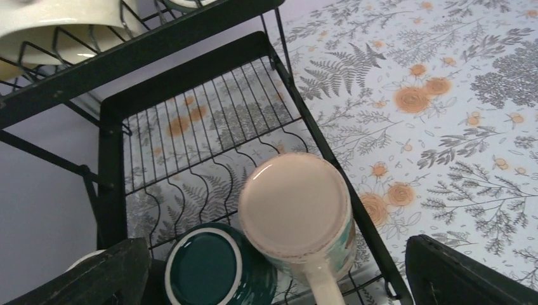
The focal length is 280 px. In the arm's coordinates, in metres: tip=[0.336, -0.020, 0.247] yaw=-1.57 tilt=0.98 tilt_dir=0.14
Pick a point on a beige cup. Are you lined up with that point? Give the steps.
Beige cup: at (297, 223)
Where the gripper would land if lowered straight down: (310, 281)
Error right in the image: about -0.002 m
Error up in the image: about 0.030 m
Image right, in the arm's axes = (cos(yaw), sin(yaw)) = (cos(-1.57), sin(-1.57)) = (0.001, -1.000)
Image up, in the arm's axes = (-sin(yaw), cos(yaw)) = (1.000, 0.001)
Move = error right * image right + error up * image up = -0.002 * (0.001, -1.000) + 0.030 * (1.000, 0.001) = (0.030, 0.002) m
Target = tip + move = (0.336, -0.020) + (0.030, 0.002) = (0.366, -0.018) m
Length of the move = sqrt(0.030^2 + 0.002^2) = 0.030 m
Lined up (within 0.02 m)? 0.030 >= 0.02, so no
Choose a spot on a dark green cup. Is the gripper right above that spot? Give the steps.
Dark green cup: at (219, 272)
Where the gripper would land if lowered straight down: (310, 281)
Error right in the image: about -0.075 m
Error up in the image: about 0.010 m
Image right, in the arm's axes = (cos(yaw), sin(yaw)) = (cos(-1.57), sin(-1.57)) = (0.001, -1.000)
Image up, in the arm's axes = (-sin(yaw), cos(yaw)) = (1.000, 0.001)
Move = error right * image right + error up * image up = -0.075 * (0.001, -1.000) + 0.010 * (1.000, 0.001) = (0.010, 0.075) m
Target = tip + move = (0.336, -0.020) + (0.010, 0.075) = (0.346, 0.055) m
Length of the move = sqrt(0.010^2 + 0.075^2) = 0.076 m
Lined up (within 0.02 m)? 0.076 >= 0.02, so no
